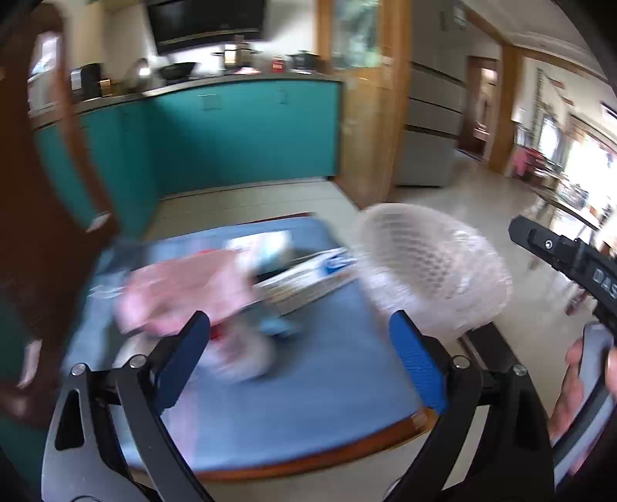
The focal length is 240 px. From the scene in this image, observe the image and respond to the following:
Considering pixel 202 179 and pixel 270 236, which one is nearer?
pixel 270 236

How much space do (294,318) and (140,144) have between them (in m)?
1.382

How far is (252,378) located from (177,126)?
1506 mm

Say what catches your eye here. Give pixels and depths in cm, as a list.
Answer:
- pink wrapper [185, 294]: 20.6 cm
- blue cloth [309, 394]: 20.7 cm
- small blue scrap [276, 328]: 23.8 cm
- wooden tabletop [347, 450]: 16.0 cm
- white lattice wastebasket [432, 267]: 45.5 cm

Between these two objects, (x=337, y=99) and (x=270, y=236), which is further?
(x=337, y=99)

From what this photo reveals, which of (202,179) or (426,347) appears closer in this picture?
(426,347)

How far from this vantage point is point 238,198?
4.856ft

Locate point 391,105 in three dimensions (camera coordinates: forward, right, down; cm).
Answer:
(88.2, 42.8, -65.6)

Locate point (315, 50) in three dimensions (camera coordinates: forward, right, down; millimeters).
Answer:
(1442, 137, -1628)

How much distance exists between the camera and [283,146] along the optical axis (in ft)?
4.852

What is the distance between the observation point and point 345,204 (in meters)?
1.455

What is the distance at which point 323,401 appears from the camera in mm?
199

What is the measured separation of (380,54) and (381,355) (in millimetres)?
1281

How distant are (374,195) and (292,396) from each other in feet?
3.925

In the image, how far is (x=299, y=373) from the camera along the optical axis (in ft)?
0.743

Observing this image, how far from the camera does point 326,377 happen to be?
0.221m

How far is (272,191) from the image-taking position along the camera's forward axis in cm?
155.8

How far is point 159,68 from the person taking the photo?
3.409 ft
